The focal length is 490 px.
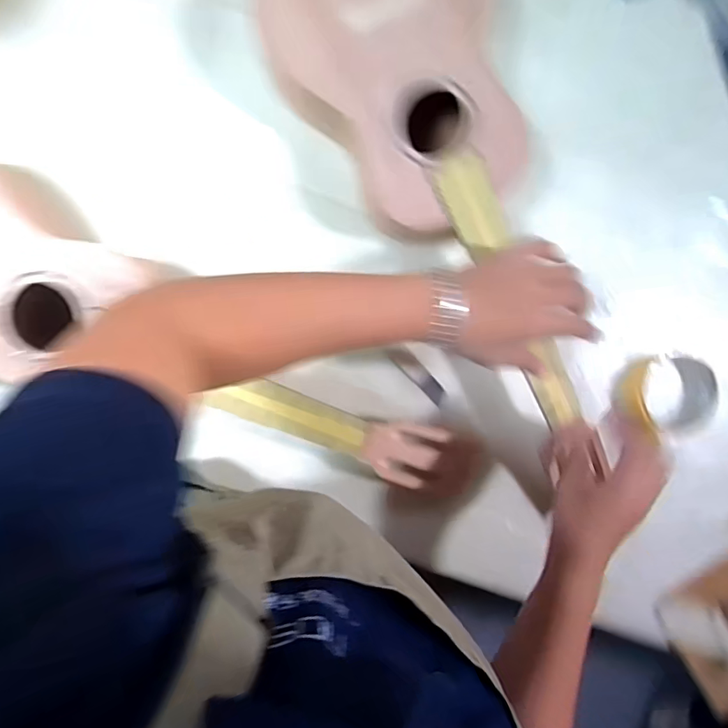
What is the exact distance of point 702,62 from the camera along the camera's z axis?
0.513m

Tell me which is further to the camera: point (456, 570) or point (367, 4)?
point (456, 570)

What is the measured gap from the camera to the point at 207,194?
1.683 feet

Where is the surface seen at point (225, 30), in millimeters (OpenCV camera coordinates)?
(-131, -316, 488)

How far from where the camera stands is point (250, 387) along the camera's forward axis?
0.438 m

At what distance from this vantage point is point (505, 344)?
1.306 ft

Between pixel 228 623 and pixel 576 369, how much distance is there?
430 mm

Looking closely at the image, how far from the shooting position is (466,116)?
0.434m

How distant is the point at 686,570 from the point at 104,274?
2.129 feet

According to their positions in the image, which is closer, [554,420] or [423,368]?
[554,420]

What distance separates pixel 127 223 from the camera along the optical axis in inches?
20.02

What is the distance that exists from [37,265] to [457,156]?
378 millimetres

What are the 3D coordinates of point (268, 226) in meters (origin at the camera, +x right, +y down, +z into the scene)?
(-0.098, -0.141, 0.516)

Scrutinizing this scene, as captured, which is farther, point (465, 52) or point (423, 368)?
point (423, 368)

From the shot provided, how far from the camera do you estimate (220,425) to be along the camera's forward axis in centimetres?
50.0

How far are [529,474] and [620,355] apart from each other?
0.158 meters

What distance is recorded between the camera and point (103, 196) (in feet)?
1.637

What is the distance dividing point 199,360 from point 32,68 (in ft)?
1.333

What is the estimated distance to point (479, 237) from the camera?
0.429 m

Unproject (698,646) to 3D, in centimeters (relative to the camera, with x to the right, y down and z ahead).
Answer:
(36.6, 30.9, 51.5)

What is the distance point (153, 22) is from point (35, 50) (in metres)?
0.111
